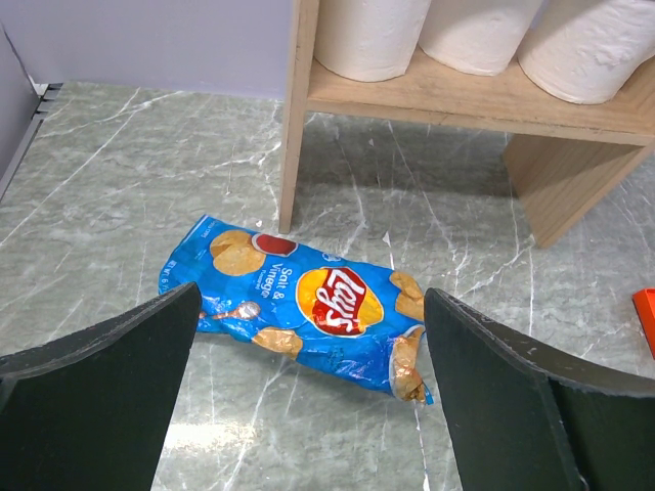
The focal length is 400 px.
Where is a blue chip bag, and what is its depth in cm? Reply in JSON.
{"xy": [344, 317], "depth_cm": 40.4}
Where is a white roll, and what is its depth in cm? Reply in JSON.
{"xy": [366, 38], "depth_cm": 35.8}
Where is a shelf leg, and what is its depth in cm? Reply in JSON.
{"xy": [563, 176], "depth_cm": 54.9}
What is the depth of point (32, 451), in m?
0.07
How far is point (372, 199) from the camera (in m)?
0.60
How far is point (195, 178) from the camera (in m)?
0.57
